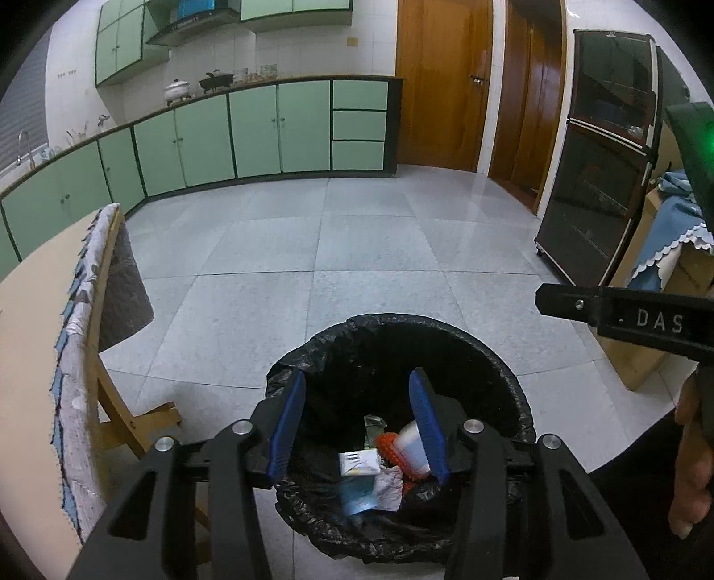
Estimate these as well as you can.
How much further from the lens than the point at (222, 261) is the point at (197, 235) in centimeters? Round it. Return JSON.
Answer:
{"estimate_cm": 19}
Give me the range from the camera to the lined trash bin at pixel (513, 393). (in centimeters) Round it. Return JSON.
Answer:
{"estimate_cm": 31}
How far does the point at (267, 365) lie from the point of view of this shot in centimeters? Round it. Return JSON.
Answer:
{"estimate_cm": 68}
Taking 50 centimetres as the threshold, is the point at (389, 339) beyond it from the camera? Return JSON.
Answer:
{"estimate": false}
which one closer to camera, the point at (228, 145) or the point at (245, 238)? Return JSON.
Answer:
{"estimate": "point at (245, 238)"}
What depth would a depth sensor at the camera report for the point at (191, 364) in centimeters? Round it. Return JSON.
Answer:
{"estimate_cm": 66}
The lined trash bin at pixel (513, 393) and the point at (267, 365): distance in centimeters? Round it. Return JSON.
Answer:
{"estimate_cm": 58}
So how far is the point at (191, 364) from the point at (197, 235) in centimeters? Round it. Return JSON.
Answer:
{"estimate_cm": 85}
